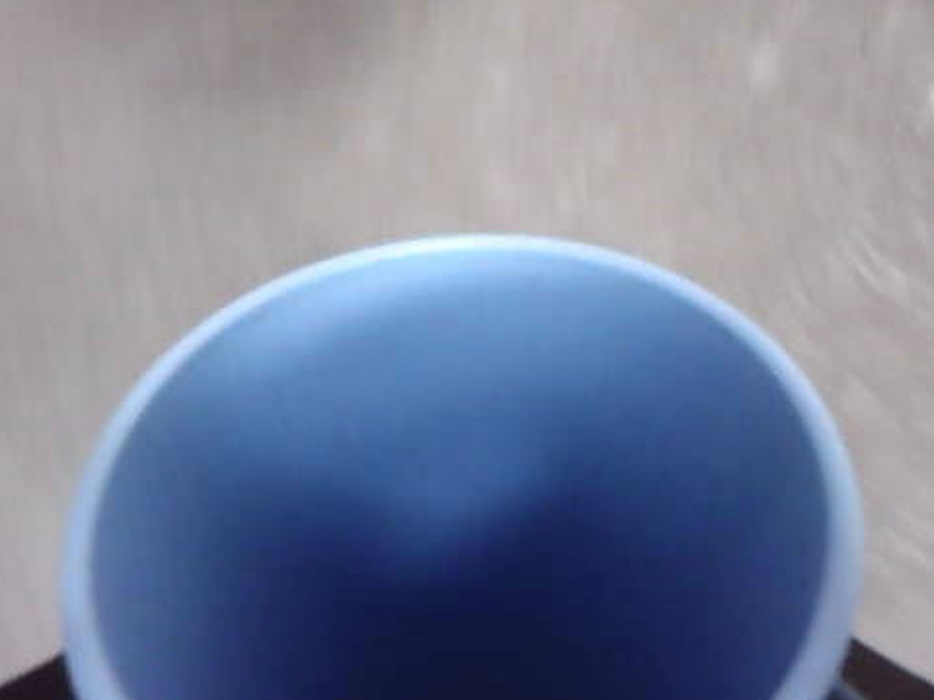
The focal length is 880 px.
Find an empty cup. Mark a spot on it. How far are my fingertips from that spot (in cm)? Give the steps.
Where the fingertips would meet: at (472, 584), depth: about 13.4 cm
Empty cup: at (459, 556), depth: about 13.1 cm
Forward = object depth - fingertip depth = 13.1 - 13.4 = -0.3 cm
Right of the fingertips: about -0.2 cm
Down from the fingertips: about -0.5 cm
Straight-line distance = sqrt(forward^2 + right^2 + down^2) = sqrt((-0.3)^2 + (-0.2)^2 + (-0.5)^2) = 0.6 cm
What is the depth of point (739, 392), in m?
0.094
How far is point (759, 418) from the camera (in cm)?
9.2
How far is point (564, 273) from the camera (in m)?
0.100
